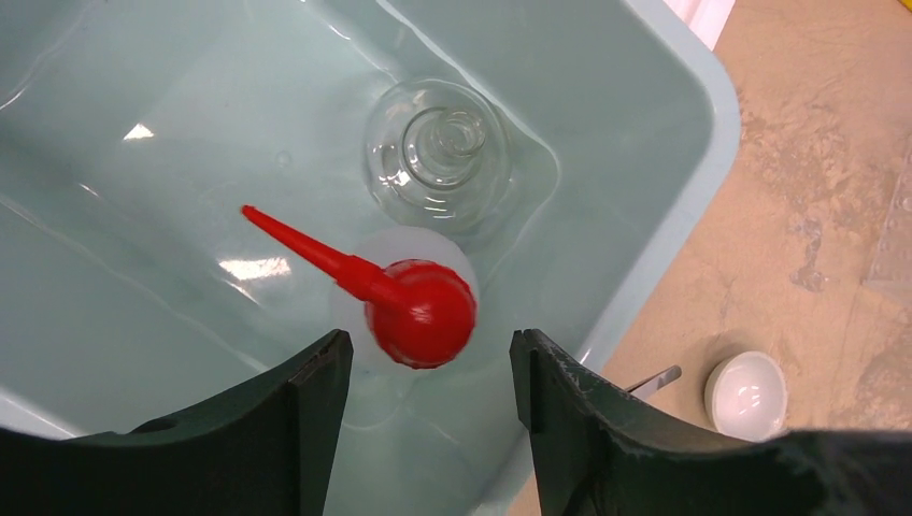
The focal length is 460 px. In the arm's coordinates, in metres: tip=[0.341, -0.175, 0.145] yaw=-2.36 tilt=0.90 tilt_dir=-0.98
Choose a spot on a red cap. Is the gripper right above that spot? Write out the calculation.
Red cap: at (416, 295)
Spot straight below the gripper: (438, 340)
Offset right in the image ~ -0.009 m
Offset up in the image ~ 0.015 m
Image right, in the arm's axes = (cos(yaw), sin(yaw)) = (cos(-2.36), sin(-2.36)) = (-0.710, -0.704)
Image up, in the arm's axes = (-sin(yaw), cos(yaw)) = (0.704, -0.710)
Move = offset right * image right + offset up * image up = -0.009 * (-0.710, -0.704) + 0.015 * (0.704, -0.710) = (0.017, -0.004) m
New position = tip + move = (0.341, -0.175) + (0.017, -0.004) = (0.358, -0.179) m
Distance to move = sqrt(0.017**2 + (-0.004)**2) = 0.017 m
Lined up (within 0.02 m)? 0.017 < 0.02, so yes
